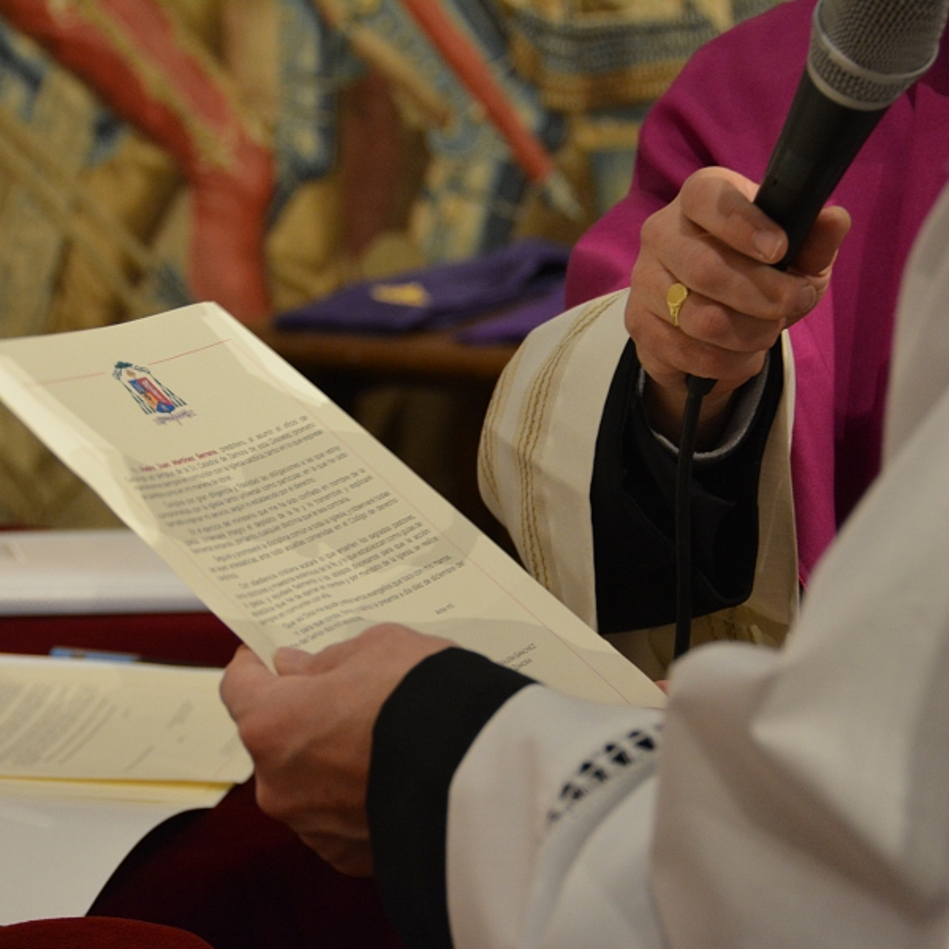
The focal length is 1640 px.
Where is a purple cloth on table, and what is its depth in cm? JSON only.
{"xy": [437, 293], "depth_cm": 160.8}
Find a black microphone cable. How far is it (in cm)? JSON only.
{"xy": [685, 511], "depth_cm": 70.7}
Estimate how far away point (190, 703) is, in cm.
82.4
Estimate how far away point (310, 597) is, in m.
0.630
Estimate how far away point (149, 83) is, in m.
1.765
